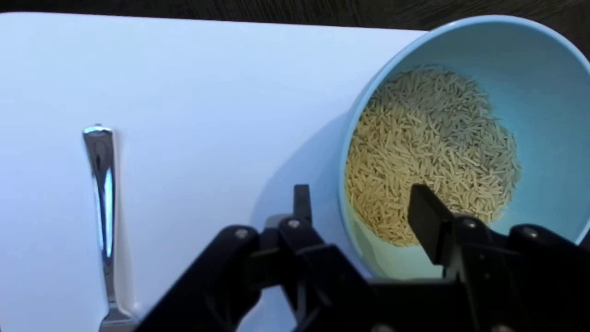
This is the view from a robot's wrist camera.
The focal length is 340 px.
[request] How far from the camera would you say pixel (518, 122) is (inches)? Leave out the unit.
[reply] 8.9
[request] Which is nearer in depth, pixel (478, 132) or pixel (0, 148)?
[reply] pixel (0, 148)
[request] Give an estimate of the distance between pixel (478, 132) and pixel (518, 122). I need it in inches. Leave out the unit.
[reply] 1.0
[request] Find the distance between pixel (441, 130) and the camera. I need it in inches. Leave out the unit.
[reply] 9.2
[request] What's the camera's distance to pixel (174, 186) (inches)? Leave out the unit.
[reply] 8.6
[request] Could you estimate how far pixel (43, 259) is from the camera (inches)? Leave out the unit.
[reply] 8.3
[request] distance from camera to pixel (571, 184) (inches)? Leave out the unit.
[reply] 8.3
